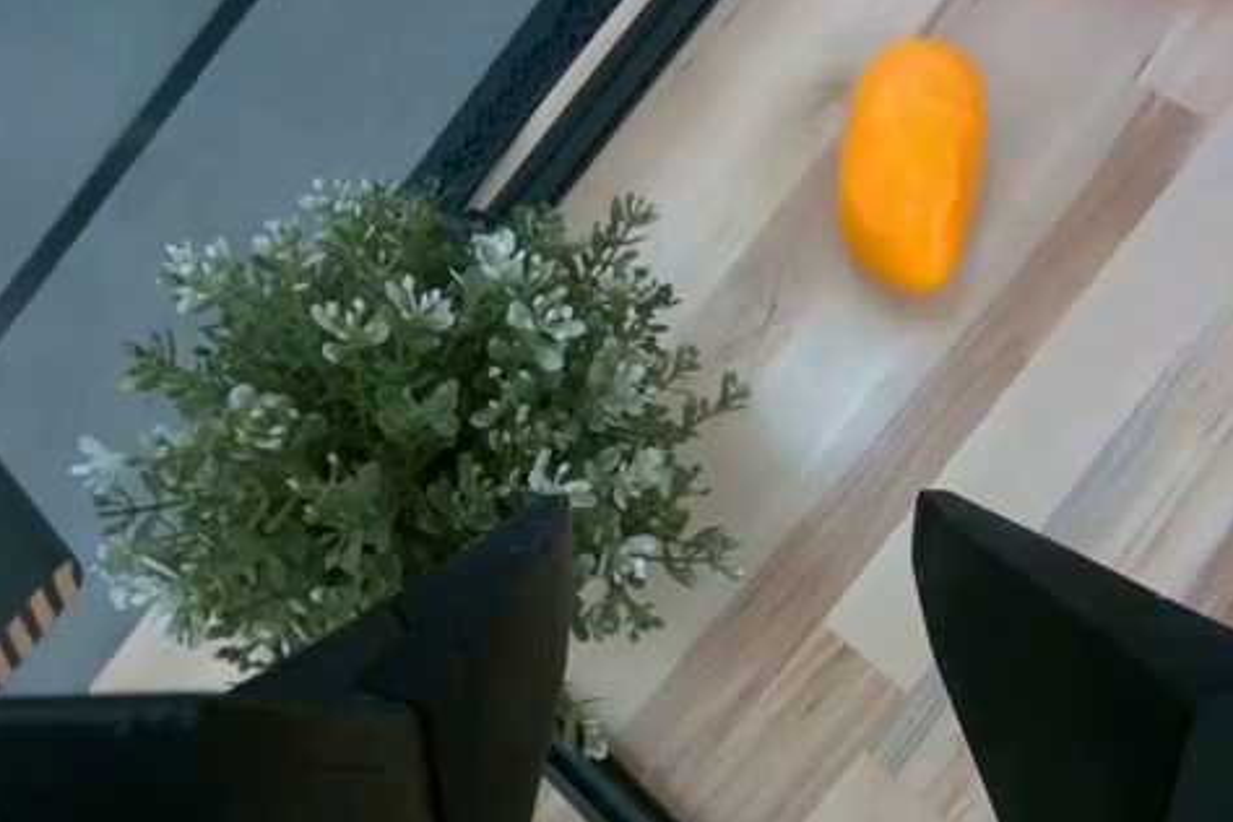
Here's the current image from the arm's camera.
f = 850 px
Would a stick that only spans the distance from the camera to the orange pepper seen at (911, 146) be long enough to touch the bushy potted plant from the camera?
yes

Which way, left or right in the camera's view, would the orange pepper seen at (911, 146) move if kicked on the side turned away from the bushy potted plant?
left

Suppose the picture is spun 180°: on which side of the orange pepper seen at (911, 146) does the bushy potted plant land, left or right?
right

